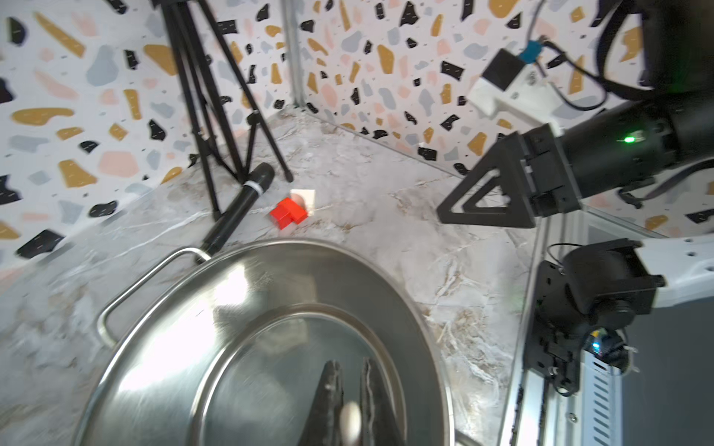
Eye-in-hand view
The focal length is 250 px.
When the point at (396, 110) and the point at (248, 222) are compared by distance to the camera, the closer is the point at (248, 222).
The range from the camera to the point at (229, 294) is 0.293 metres.
The distance from the camera to the point at (291, 53) is 0.691 metres.
